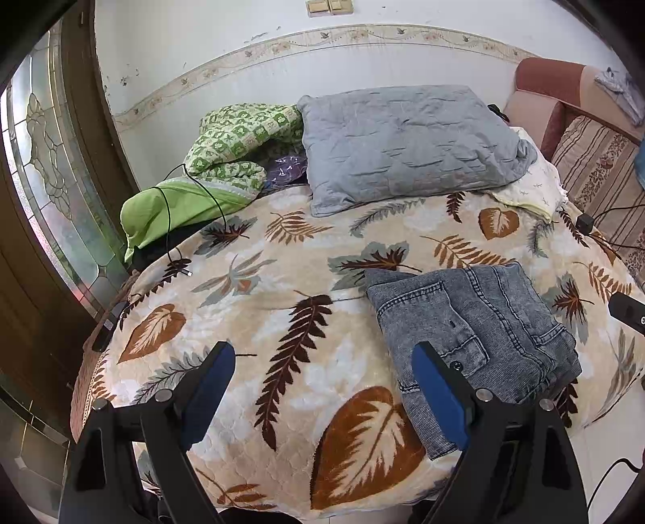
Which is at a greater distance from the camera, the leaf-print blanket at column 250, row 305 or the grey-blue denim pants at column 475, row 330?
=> The leaf-print blanket is further.
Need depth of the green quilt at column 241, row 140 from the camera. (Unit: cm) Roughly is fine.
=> It's 58 cm away.
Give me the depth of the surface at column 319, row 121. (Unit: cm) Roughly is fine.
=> Depth: 58 cm.
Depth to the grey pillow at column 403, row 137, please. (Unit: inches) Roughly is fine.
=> Estimated at 20 in.
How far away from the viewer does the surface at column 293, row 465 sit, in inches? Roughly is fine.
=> It's about 8 in away.
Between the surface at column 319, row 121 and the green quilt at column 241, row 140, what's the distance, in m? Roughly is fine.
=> About 0.22 m apart.
